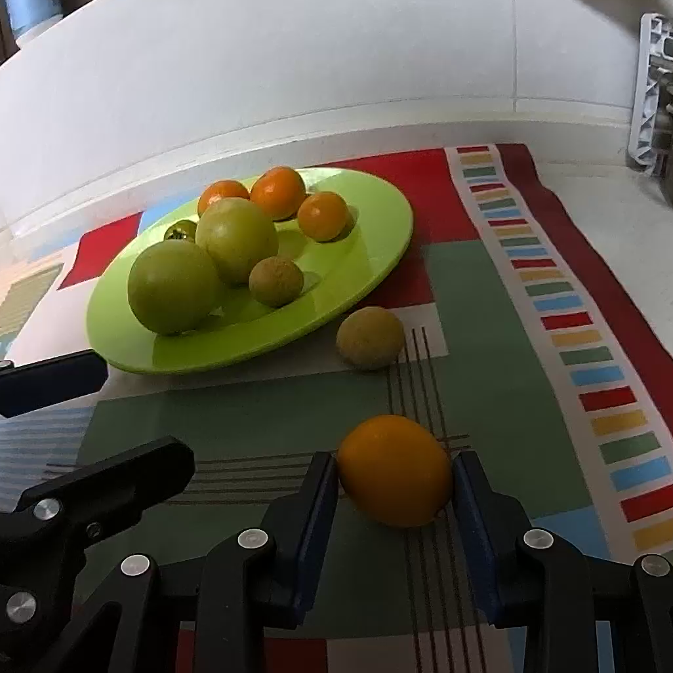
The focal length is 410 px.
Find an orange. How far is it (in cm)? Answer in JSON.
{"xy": [393, 469], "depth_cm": 10.9}
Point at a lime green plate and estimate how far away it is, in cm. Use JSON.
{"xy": [342, 270], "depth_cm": 20.6}
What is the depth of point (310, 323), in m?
0.169
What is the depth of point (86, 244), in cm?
30.9
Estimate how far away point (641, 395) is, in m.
0.151
